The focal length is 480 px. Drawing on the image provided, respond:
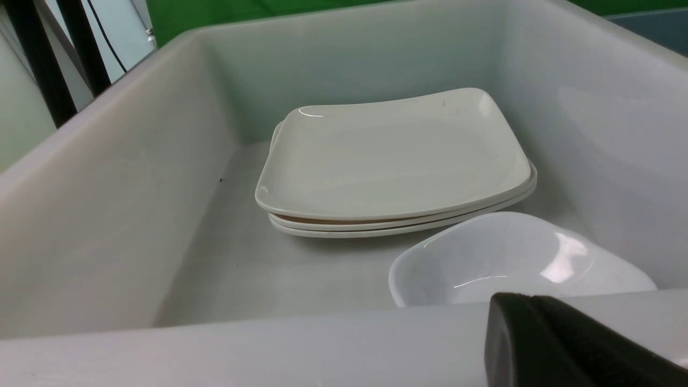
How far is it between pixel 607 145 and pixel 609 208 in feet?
0.148

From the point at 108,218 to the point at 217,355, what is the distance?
23.3 cm

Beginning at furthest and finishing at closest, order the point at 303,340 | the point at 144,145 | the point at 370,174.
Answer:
1. the point at 370,174
2. the point at 144,145
3. the point at 303,340

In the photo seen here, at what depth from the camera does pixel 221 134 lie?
0.554m

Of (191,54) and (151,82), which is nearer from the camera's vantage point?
(151,82)

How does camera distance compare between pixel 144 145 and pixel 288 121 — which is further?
pixel 288 121

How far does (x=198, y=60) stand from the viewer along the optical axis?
0.520 m

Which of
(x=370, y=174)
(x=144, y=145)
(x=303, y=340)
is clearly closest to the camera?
(x=303, y=340)

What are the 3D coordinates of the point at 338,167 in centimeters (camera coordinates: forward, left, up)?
(47.2, 0.7, 3.1)

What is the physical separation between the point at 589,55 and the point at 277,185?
277mm

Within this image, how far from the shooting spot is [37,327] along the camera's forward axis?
0.252m

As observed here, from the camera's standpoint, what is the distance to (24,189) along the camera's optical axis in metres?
0.256

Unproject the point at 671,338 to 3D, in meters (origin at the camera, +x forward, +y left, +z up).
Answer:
(0.123, -0.082, -0.035)

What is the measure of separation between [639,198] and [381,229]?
0.177m

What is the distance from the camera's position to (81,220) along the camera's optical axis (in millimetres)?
298

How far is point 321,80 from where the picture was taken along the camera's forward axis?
0.575 meters

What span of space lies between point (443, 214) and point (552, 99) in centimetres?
16.2

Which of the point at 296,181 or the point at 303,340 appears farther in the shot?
the point at 296,181

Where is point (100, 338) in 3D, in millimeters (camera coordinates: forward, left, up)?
(137, 69, -39)

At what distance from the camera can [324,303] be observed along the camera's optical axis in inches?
13.91

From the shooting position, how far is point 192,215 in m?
0.449

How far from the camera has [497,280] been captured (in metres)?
0.313

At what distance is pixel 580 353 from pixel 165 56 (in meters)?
0.449
